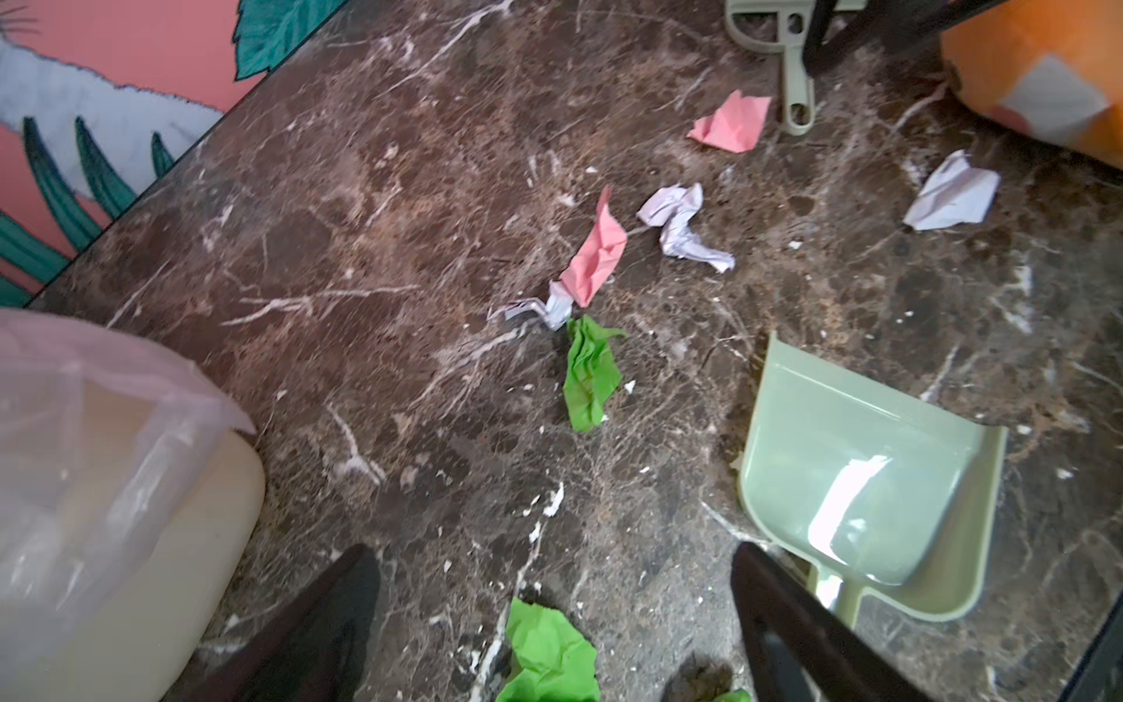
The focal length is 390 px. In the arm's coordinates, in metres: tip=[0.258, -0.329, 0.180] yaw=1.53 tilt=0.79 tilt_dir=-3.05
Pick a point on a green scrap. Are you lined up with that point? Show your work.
Green scrap: at (594, 376)
Going straight down, the gripper lands at: (581, 511)
Offset right in the image: about 0.012 m
Offset up in the image: about 0.078 m
Image right, in the arm's axes = (cos(yaw), sin(yaw)) = (cos(1.53), sin(1.53)) = (0.041, 0.999)
Image up, in the arm's axes = (-sin(yaw), cos(yaw)) = (-0.999, 0.041)
Move = offset right * image right + offset up * image up = 0.012 * (0.041, 0.999) + 0.078 * (-0.999, 0.041) = (-0.077, 0.015) m
Target = tip + move = (0.258, -0.329) + (-0.077, 0.015) = (0.181, -0.314) m
Distance to move = sqrt((-0.077)^2 + 0.015^2) = 0.078 m
Lined up (within 0.02 m)? 0.078 >= 0.02, so no
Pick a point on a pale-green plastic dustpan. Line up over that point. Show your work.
Pale-green plastic dustpan: at (867, 484)
Going straight down, the gripper lands at: (581, 511)
Offset right in the image: about 0.171 m
Offset up in the image: about 0.015 m
Image right, in the arm's axes = (cos(yaw), sin(yaw)) = (cos(1.53), sin(1.53)) = (0.041, 0.999)
Image up, in the arm's axes = (-sin(yaw), cos(yaw)) = (-0.999, 0.041)
Move = offset right * image right + offset up * image up = 0.171 * (0.041, 0.999) + 0.015 * (-0.999, 0.041) = (-0.008, 0.171) m
Target = tip + move = (0.258, -0.329) + (-0.008, 0.171) = (0.250, -0.158) m
Distance to move = sqrt((-0.008)^2 + 0.171^2) = 0.171 m
Lined up already (within 0.02 m)? 0.171 >= 0.02, so no
